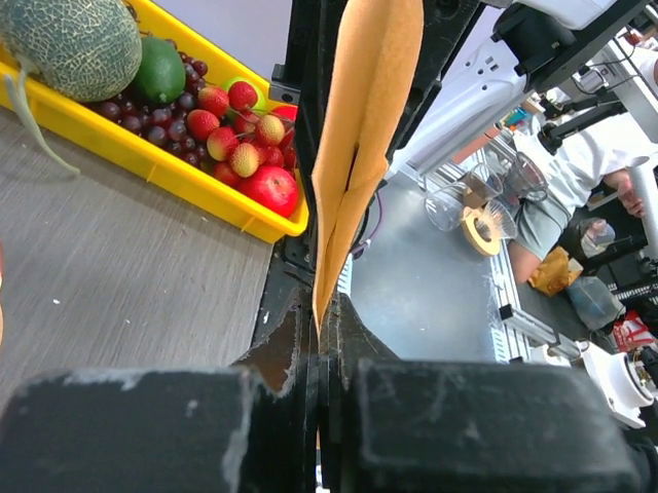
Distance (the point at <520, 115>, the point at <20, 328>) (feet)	5
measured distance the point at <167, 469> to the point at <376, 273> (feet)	2
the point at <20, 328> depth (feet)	1
